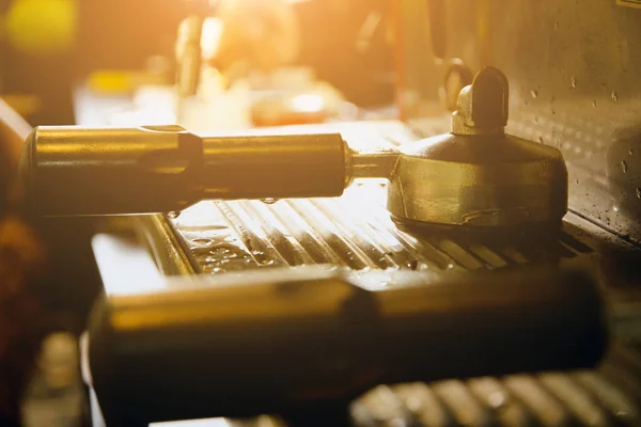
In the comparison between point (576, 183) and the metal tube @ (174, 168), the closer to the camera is the metal tube @ (174, 168).
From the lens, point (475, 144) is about 52cm away.
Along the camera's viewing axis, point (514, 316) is 35cm out.
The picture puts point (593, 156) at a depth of 56cm.
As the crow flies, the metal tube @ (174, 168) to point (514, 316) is 18cm.
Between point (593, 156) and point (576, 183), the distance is 2cm.
